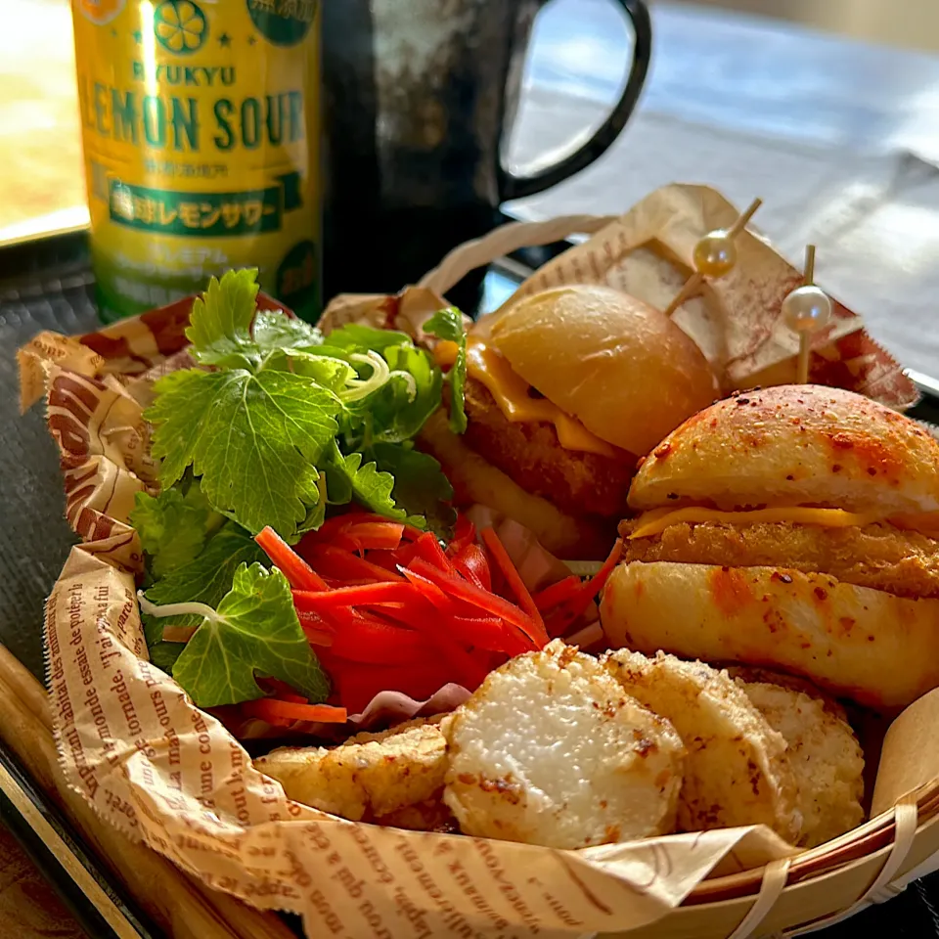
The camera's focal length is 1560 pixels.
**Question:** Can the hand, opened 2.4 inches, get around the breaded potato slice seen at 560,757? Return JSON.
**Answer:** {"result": true}

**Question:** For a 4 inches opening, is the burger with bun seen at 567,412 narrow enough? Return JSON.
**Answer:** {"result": true}

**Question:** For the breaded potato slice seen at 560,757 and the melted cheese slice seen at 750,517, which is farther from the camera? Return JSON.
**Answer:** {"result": "melted cheese slice"}

